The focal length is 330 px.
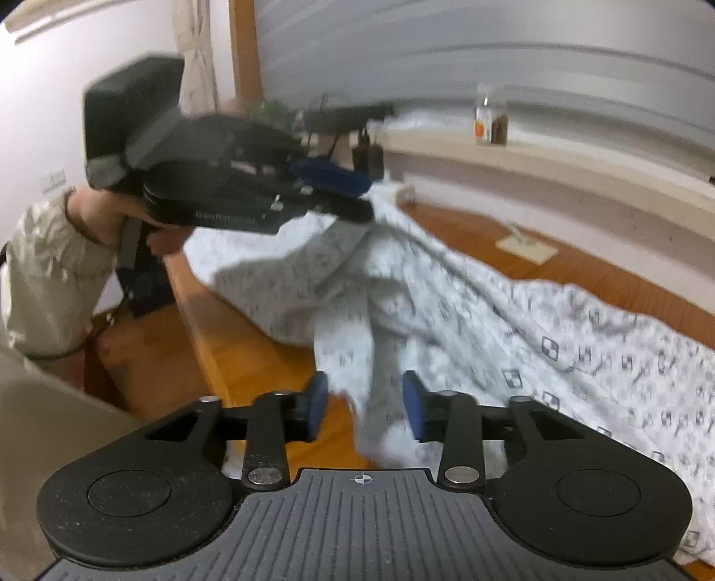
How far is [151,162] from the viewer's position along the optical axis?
15.9 cm

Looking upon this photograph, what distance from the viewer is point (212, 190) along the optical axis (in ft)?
0.53

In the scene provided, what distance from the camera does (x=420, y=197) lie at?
0.58 m

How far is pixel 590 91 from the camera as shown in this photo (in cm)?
31.7

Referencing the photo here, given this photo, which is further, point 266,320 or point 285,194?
point 266,320

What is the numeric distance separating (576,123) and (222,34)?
139.8cm

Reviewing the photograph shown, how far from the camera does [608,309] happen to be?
9.50 inches

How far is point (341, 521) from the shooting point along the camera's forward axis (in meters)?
0.04

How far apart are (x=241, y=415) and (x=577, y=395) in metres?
0.20

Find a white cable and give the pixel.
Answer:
(515, 232)

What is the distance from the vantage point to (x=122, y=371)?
4.434 feet

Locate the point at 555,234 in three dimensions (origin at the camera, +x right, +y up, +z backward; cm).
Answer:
(26.5, 8.4, -40.0)

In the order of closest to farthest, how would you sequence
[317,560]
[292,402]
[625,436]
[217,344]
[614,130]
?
[317,560], [292,402], [625,436], [217,344], [614,130]

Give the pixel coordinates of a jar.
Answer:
[490, 117]

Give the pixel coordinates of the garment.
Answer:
[469,309]

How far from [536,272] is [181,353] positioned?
63.37 inches

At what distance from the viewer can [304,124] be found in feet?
2.22

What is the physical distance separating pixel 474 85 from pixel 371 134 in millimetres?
213

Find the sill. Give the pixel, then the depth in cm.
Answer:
(559, 170), 32.5 cm

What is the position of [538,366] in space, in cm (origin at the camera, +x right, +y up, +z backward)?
(12.0, -4.8, -20.2)

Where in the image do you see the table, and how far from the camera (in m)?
(250,358), 0.254 m

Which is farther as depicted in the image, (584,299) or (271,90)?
(271,90)
